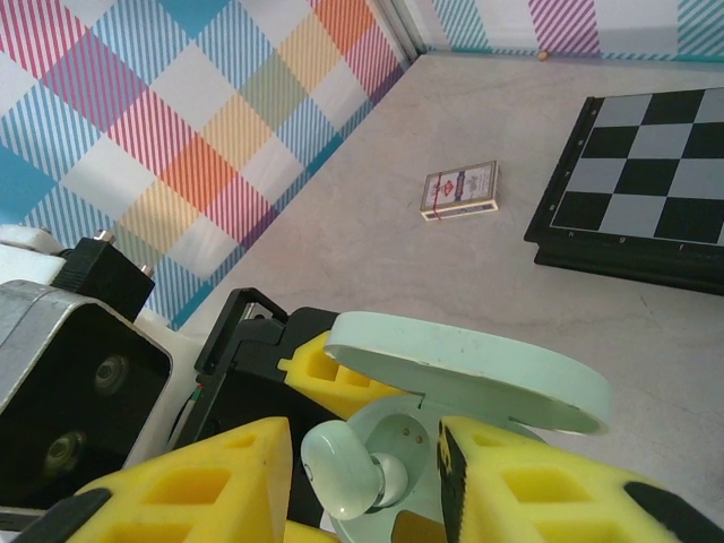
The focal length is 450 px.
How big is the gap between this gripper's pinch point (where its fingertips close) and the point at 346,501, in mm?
19

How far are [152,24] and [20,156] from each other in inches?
9.27

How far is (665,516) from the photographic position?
56 mm

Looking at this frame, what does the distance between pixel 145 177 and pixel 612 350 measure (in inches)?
24.31

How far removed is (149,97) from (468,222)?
0.459 meters

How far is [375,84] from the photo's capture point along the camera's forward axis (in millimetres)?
801

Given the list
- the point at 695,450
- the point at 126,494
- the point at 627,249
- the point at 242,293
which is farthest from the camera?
the point at 627,249

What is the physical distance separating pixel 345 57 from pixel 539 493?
30.97 inches

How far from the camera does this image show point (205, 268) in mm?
749

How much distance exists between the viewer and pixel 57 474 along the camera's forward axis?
92 mm

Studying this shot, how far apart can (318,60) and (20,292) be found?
72.1 centimetres

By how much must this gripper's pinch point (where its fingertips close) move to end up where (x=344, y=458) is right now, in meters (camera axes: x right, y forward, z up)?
(-0.004, 0.008, -0.007)

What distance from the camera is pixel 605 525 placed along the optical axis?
5.7 cm

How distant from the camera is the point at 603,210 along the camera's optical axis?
378 millimetres

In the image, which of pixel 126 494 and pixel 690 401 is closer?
pixel 126 494

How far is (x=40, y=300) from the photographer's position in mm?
90

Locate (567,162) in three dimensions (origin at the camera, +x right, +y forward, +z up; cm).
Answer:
(20.2, 42.4, 10.6)

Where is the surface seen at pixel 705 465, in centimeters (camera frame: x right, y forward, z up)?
(22.8, 28.9, -12.6)

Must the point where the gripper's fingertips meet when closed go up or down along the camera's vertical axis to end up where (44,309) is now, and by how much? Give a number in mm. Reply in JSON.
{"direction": "up", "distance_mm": 28}

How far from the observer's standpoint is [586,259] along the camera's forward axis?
1.277 feet

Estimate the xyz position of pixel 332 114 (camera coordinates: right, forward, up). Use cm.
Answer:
(-4.3, 77.6, 27.7)

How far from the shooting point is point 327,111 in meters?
0.767

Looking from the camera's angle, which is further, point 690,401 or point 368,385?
point 690,401

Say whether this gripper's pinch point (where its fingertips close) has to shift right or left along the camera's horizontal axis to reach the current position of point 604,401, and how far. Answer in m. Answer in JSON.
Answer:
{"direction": "right", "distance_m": 0.041}

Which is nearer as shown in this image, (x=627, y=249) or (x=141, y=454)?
(x=141, y=454)

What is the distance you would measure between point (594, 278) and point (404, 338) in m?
0.370

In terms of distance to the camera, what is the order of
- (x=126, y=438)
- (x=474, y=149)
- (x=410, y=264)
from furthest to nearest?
(x=474, y=149), (x=410, y=264), (x=126, y=438)
